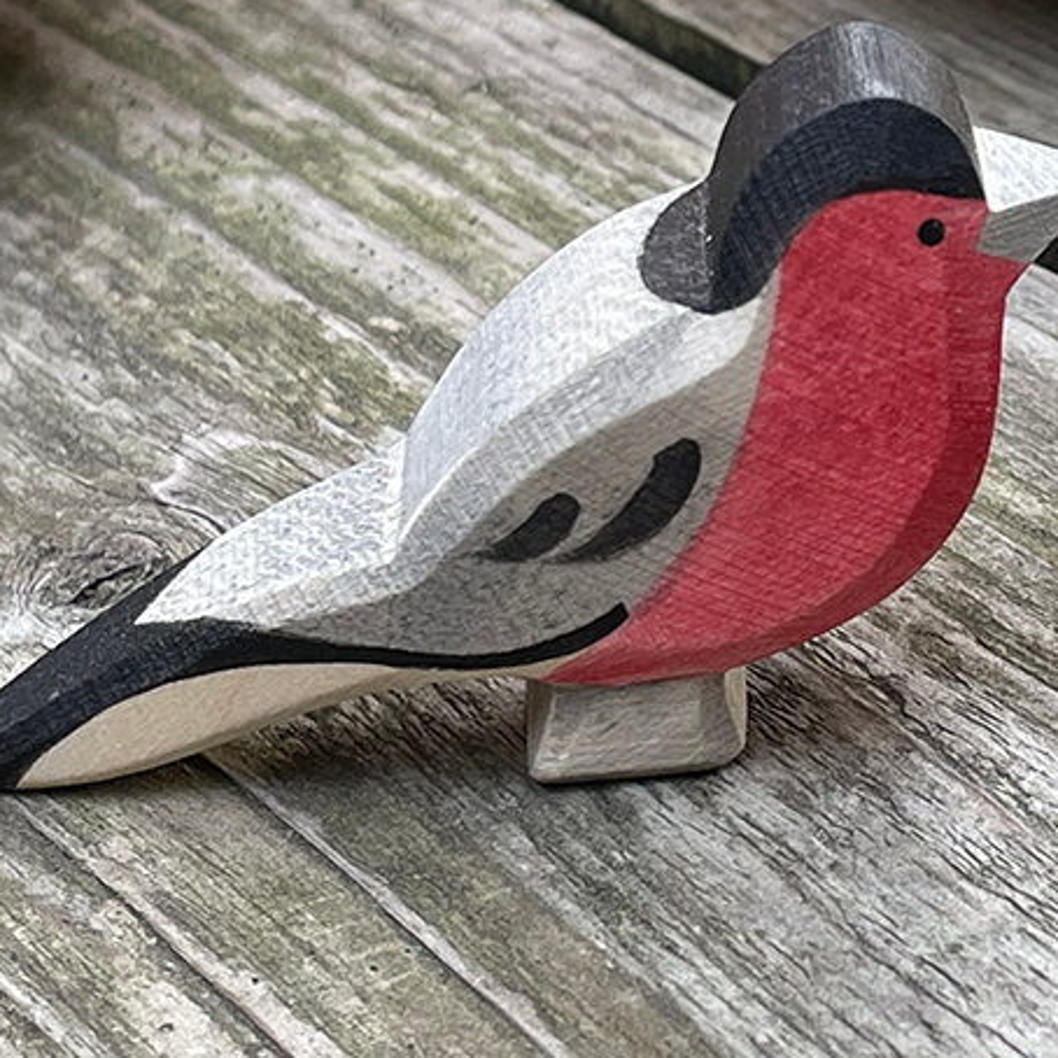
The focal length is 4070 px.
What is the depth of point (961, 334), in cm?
31.4
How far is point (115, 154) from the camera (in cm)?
44.5
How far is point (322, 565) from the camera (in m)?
0.32
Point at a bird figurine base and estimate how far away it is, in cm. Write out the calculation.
Pixel: (637, 728)
Edge pixels: (527, 742), (749, 716)
Size in the image = √((749 - 527)² + (742 - 716)²) = 224 px
True size ≈ 1.8 cm
Distance from the camera = focal length × true size / size in the image = 4070 × 1.8 / 224 = 32.7 cm
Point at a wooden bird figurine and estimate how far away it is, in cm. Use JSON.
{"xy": [618, 455], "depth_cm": 30.9}
